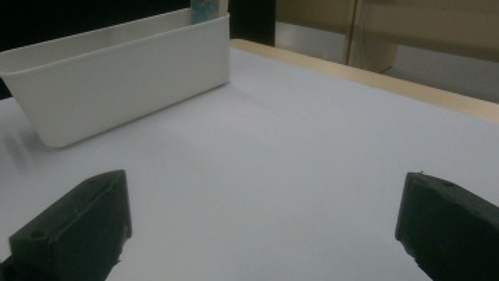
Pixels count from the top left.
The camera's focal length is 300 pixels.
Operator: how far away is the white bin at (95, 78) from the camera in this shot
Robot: Around 33.0 centimetres.
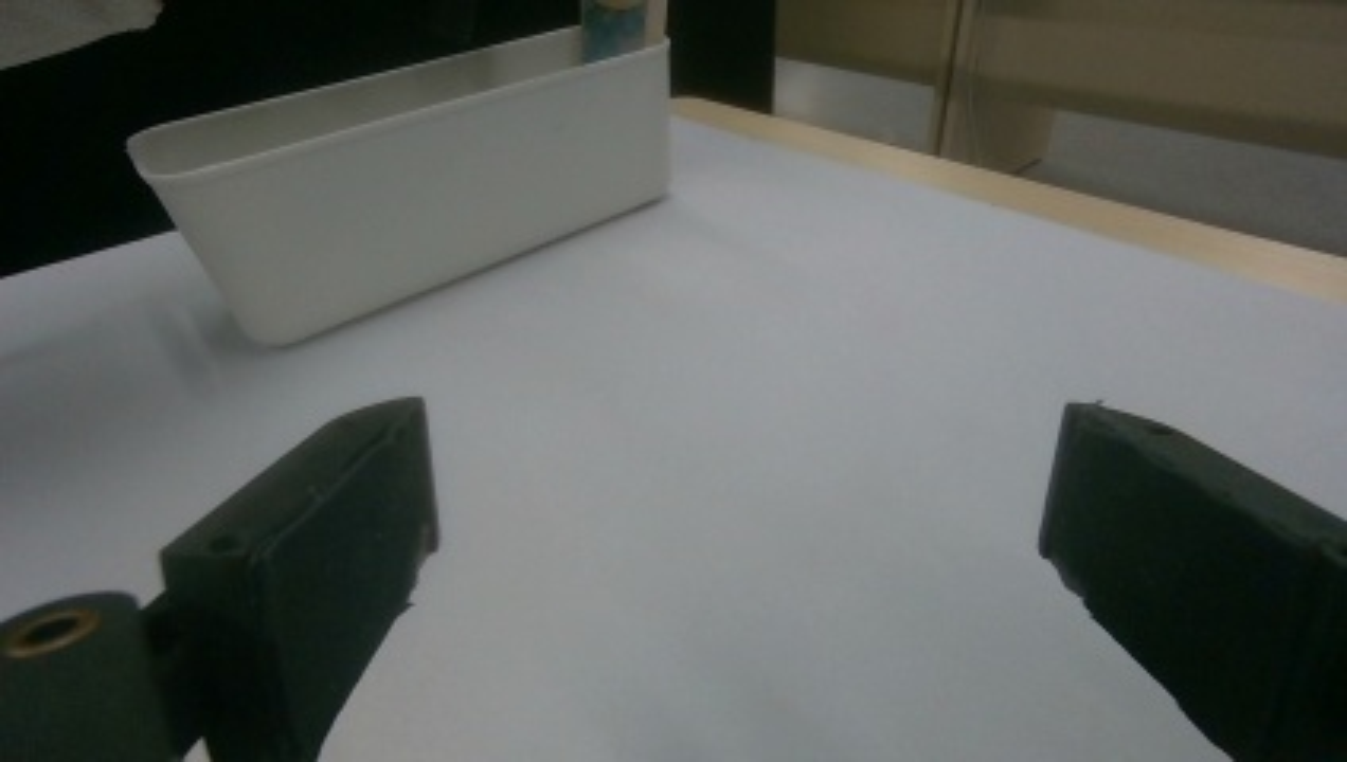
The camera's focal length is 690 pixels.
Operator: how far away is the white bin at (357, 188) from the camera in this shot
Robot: Around 32.9 centimetres.
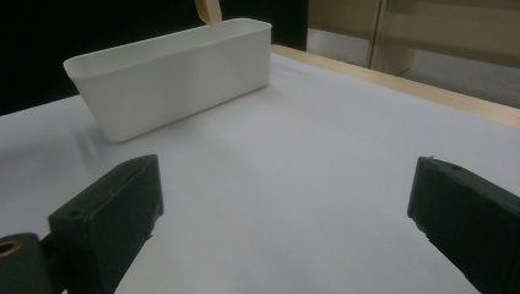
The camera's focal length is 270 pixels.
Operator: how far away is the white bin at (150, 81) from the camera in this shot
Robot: Around 32.7 centimetres.
